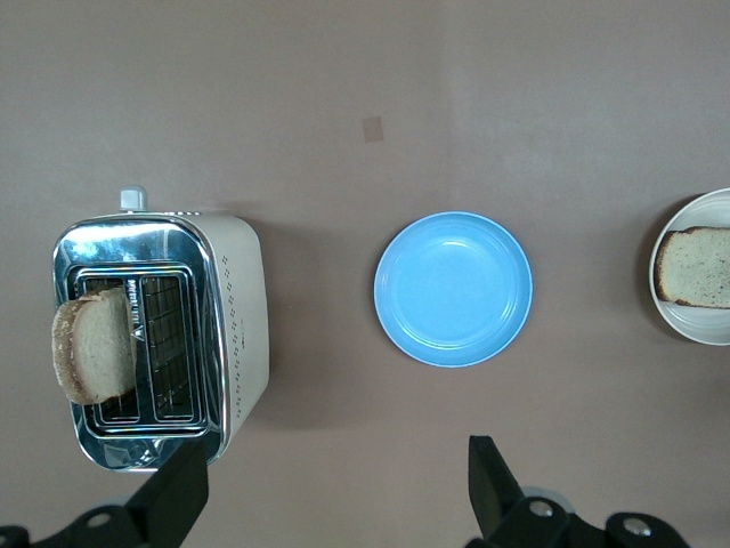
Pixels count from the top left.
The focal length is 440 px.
How much should the hand move up or down, in its own frame, to line up with the blue plate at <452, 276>?
0.029 meters up
How much should the hand move up or down, in its own frame, to line up with the toaster?
0.051 meters up
From the tips of the fingers, how far forward along the approach axis is the bread slice at <95, 359>?
0.218 meters
Which way, and how far, should the hand shift sideways to be centered on the toaster?
0.152 meters to the left
Project the fingertip-to-toaster vector onto the approach axis: how long is it?
0.237 meters
The bread slice at <95, 359> sideways from the fingers: how far?
0.230 meters to the left
right shift needed to reach the blue plate?
yes
